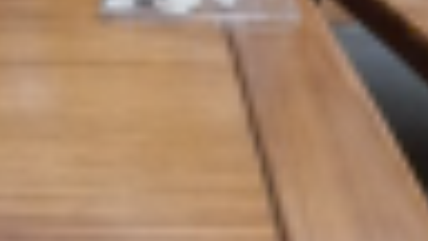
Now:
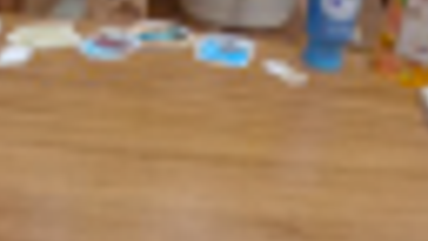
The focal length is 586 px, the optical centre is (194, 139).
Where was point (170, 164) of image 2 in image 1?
out of view
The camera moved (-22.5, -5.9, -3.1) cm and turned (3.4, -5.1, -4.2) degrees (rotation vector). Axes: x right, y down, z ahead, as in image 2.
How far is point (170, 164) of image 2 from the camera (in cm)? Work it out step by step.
Match in image 1: out of view, so can't triangulate
Depth by eye ≈ 38.6 cm
